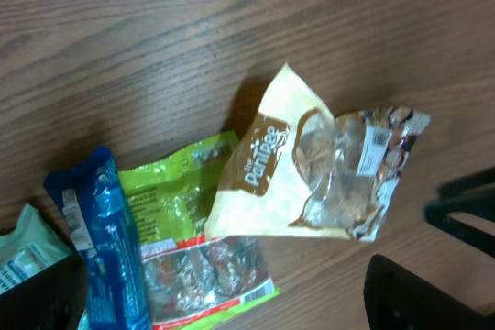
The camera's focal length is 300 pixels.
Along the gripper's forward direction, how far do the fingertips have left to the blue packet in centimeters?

12.2 centimeters forward.

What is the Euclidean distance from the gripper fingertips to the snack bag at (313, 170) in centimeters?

roughly 20.3 centimeters

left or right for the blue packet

I'm going with left.

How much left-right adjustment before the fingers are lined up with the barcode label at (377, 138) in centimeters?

15.5 centimeters to the right.

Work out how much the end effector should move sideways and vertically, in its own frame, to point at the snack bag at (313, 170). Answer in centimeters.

You'd move 8.6 centimeters to the right and 5.3 centimeters down.

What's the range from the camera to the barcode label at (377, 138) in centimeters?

It's roughly 29.5 centimeters from the lens.

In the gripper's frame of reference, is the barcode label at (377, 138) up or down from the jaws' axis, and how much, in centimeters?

It's 3.4 centimeters down in the gripper's frame.

